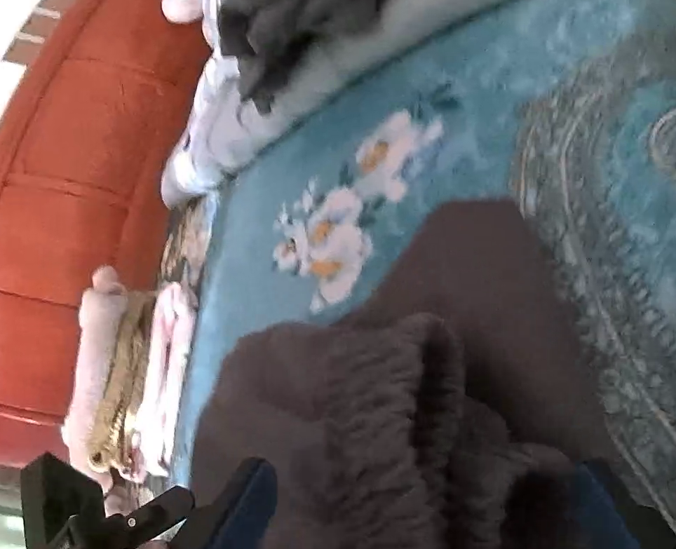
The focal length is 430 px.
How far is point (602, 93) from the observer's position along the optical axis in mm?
162

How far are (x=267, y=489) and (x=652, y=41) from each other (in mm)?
240

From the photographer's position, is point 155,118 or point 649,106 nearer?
point 649,106

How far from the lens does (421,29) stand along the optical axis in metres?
0.287

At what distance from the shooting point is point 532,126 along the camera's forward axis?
194mm

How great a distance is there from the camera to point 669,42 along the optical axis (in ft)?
0.445

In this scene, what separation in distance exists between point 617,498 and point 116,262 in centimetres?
112.6

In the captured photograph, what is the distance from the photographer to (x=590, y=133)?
16.4 cm

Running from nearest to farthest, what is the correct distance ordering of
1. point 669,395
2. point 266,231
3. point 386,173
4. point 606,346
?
point 669,395, point 606,346, point 386,173, point 266,231

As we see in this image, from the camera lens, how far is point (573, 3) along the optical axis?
0.191 meters

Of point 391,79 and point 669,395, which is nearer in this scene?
point 669,395

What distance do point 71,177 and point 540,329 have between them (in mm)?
1139

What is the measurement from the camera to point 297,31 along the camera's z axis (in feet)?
1.012

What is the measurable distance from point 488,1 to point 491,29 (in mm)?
22

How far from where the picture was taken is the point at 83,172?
0.960 meters

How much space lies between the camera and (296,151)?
1.505 ft

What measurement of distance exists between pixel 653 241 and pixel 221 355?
44.5cm

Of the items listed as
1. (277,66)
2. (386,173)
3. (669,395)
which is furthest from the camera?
(277,66)

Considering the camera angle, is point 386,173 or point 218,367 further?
point 218,367

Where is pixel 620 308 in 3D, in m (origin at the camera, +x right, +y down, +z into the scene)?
(0.101, 0.010, 0.132)

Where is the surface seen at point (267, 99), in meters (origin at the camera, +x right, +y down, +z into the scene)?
(-0.083, -0.192, 0.448)

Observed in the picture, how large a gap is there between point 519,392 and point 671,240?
8.1 centimetres

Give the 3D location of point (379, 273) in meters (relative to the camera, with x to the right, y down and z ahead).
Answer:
(0.025, 0.000, 0.269)
